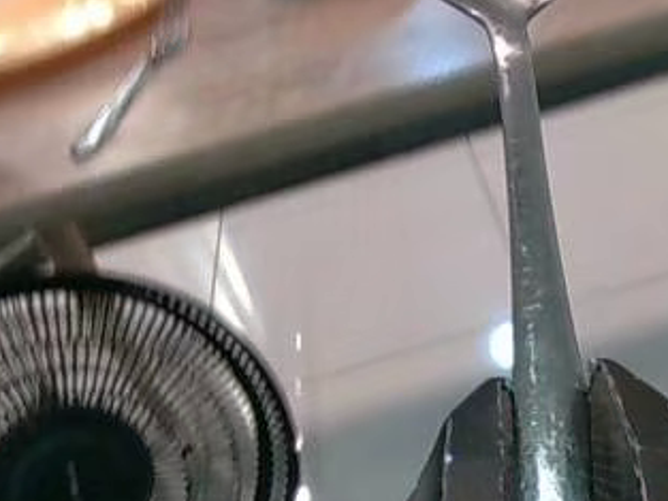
Tell me if pixel column 553, row 414 is nearer to the camera than 0.062m. Answer yes or no. -> no
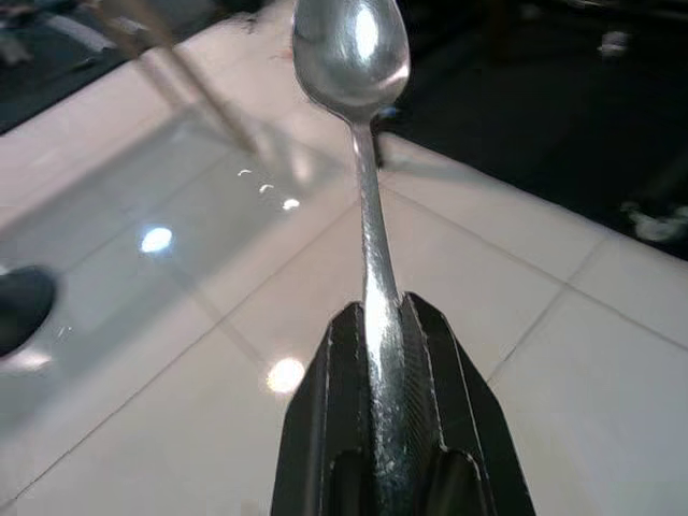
Tell me if pixel column 453, row 423 is nearer to the camera than 0.04m. Answer yes or no. -> no
